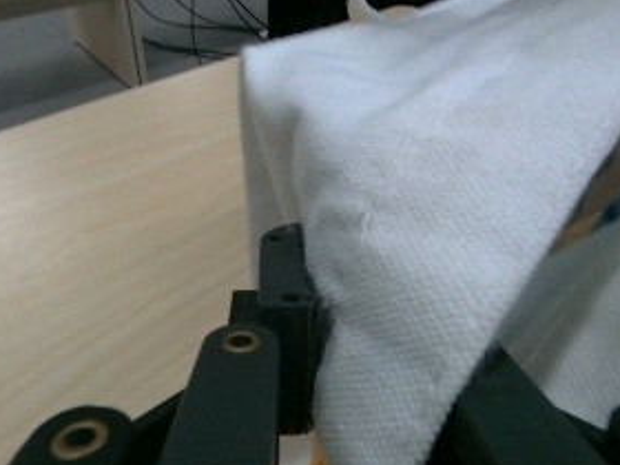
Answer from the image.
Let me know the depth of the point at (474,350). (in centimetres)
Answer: 6.6 cm.
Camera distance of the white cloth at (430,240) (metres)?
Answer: 0.078 m.
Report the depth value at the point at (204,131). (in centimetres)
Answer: 41.0 cm.
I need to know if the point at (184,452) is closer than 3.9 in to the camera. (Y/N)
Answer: Y.
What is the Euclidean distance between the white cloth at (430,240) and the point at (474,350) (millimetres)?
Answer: 19 mm.
